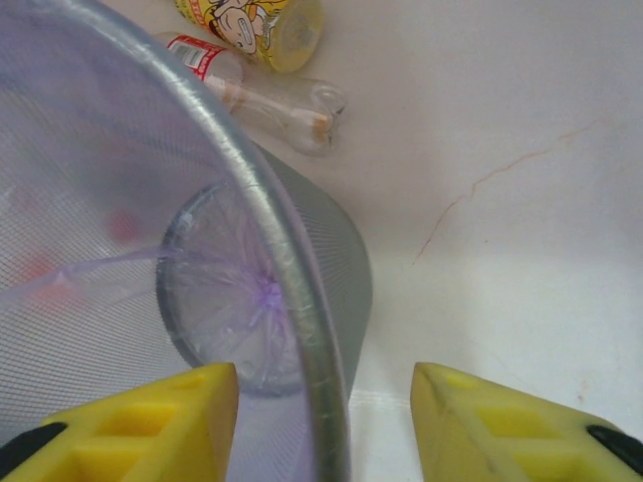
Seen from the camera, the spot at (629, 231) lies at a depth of 31.0 centimeters.
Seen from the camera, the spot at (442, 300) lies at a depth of 34.4 centimeters.
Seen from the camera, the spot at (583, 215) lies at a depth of 31.7 centimeters.
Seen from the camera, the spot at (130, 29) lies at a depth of 9.3 centimeters.
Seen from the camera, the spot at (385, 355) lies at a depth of 35.7 centimeters.
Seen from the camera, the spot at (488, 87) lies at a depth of 33.1 centimeters.
